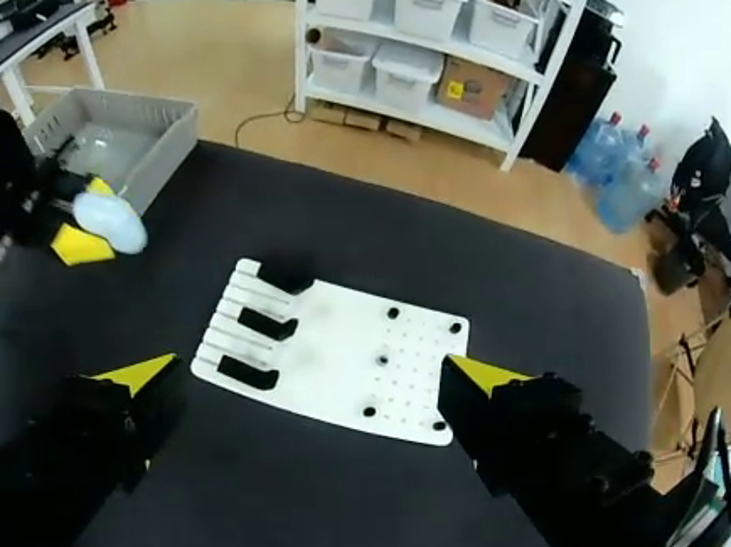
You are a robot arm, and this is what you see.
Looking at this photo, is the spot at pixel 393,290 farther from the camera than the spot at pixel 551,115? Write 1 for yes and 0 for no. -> 0
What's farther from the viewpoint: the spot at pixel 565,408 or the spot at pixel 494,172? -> spot at pixel 494,172
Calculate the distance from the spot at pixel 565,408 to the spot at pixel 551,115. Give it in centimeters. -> 188.9
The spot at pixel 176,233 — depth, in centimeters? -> 43.6
